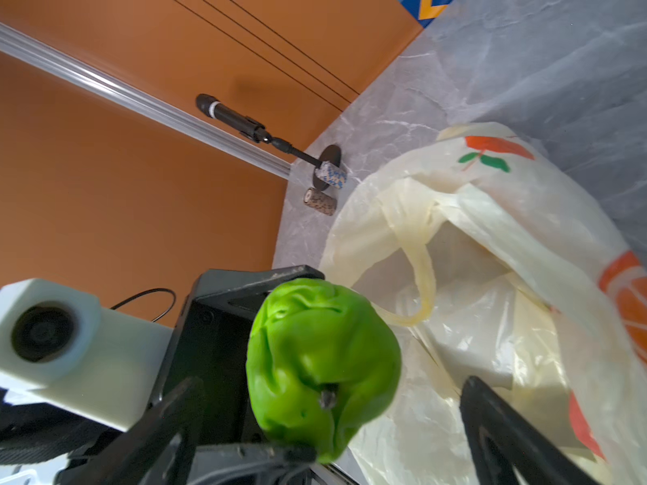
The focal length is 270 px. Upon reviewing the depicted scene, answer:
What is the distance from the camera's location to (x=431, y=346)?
0.317 metres

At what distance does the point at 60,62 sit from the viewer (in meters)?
0.702

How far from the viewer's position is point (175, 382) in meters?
0.146

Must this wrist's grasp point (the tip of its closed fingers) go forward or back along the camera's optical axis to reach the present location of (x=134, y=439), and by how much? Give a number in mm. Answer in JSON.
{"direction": "back", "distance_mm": 26}

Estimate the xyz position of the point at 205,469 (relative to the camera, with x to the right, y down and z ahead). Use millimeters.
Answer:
(-45, 81, 107)

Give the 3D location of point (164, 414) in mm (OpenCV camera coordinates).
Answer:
(-44, 44, 78)

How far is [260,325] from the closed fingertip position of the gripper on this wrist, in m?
0.037

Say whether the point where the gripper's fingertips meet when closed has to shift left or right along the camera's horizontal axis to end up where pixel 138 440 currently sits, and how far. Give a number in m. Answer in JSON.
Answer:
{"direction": "left", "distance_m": 0.047}

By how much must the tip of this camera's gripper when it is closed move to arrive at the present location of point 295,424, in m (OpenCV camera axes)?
(-0.012, 0.015, 0.007)

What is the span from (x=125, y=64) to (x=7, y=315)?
33.75 inches

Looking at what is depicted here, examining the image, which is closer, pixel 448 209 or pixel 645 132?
pixel 448 209

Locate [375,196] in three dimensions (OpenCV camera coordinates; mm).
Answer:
(43, -36, 221)

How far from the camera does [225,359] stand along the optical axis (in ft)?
0.551

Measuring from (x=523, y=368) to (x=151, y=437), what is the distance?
0.272m

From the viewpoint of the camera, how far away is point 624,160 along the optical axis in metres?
0.217

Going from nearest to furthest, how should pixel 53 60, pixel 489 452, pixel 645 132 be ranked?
pixel 489 452
pixel 645 132
pixel 53 60

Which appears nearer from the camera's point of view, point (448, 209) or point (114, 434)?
point (448, 209)

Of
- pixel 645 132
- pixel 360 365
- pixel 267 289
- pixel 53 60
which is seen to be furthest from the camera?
pixel 53 60

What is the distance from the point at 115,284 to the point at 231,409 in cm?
70.4

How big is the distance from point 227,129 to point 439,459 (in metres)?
0.934

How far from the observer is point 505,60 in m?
0.335

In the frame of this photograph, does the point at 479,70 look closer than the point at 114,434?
No

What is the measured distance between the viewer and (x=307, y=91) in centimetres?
71.3

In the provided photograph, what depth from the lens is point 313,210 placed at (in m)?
0.717

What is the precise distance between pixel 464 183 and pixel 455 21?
44.7 cm

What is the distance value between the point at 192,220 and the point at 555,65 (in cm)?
83.8

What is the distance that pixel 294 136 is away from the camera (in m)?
0.877
